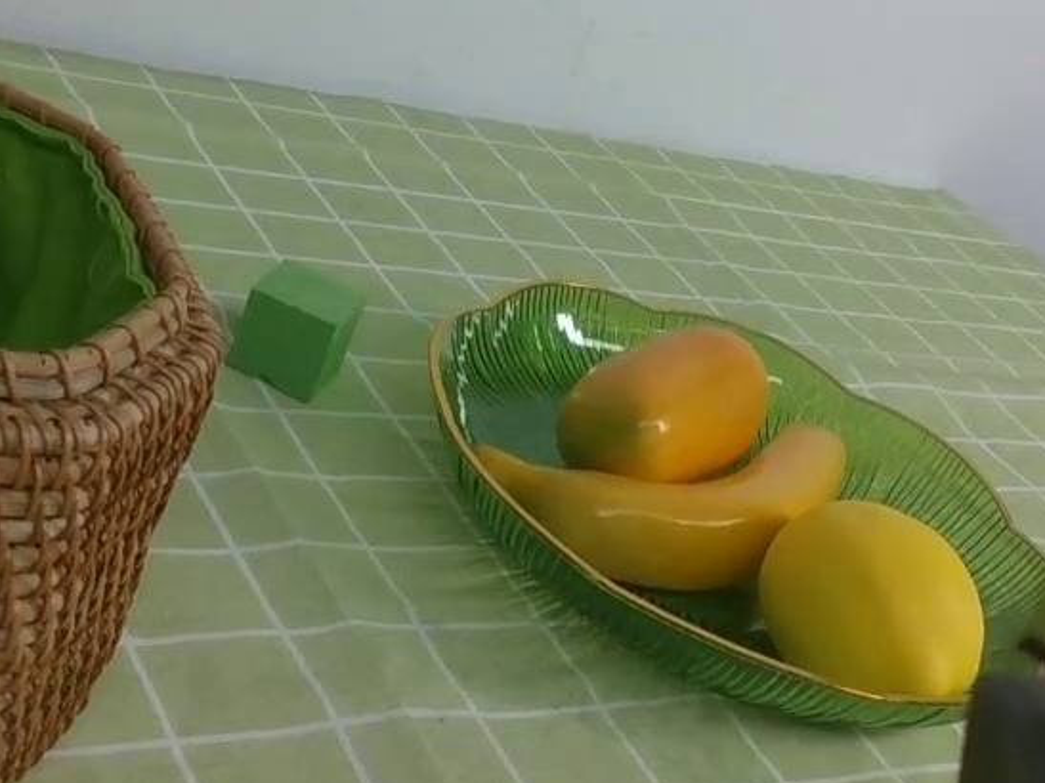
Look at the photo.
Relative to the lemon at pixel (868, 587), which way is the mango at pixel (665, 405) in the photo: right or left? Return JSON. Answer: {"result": "left"}
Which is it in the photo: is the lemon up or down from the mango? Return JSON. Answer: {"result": "down"}
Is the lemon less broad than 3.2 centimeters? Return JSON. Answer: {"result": false}
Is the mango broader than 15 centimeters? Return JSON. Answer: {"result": false}
